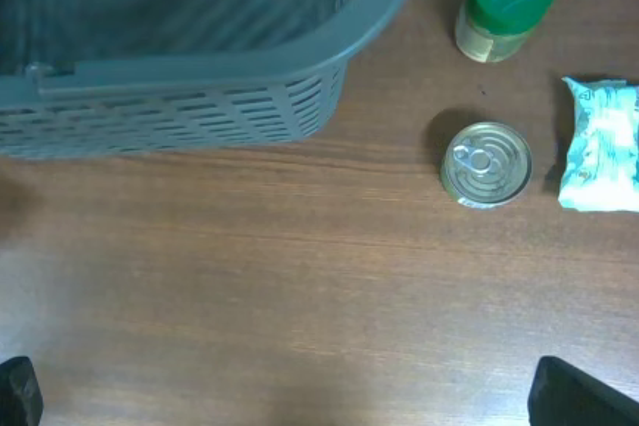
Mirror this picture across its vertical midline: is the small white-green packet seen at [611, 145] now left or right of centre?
Left
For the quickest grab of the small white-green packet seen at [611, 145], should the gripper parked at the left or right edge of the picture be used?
Right
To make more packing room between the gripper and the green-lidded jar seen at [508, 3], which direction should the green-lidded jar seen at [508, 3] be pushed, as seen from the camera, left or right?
Right
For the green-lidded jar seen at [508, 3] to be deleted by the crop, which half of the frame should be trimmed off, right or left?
Right
